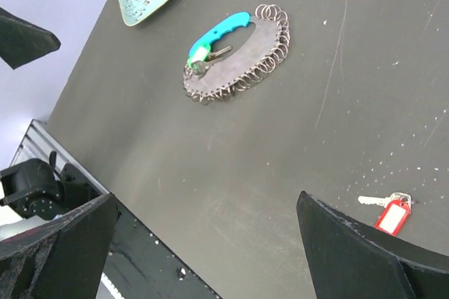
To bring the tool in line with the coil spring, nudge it right.
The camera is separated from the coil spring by 18 inches.
